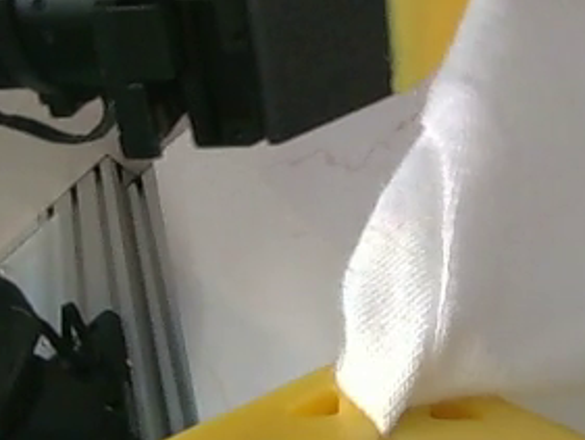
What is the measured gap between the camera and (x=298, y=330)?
47.6cm

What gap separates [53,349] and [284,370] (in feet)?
0.58

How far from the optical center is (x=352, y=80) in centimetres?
19.4

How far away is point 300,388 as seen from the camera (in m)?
0.09

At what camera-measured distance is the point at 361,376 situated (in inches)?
3.26

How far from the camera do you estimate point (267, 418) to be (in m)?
0.08

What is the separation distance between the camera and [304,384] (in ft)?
0.29

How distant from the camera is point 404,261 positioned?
3.43 inches

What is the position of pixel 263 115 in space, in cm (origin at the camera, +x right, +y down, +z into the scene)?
(-0.7, -2.6, 20.4)

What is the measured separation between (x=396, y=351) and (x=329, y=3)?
121 millimetres

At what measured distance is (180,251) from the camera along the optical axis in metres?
0.61

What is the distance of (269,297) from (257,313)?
0.01 m

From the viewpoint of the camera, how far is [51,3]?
218 millimetres

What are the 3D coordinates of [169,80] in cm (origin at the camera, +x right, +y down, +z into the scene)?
(-3.0, -3.5, 20.3)

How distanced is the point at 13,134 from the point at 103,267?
17.0cm

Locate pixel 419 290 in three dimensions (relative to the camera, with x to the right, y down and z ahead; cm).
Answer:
(1.3, 0.7, 8.4)
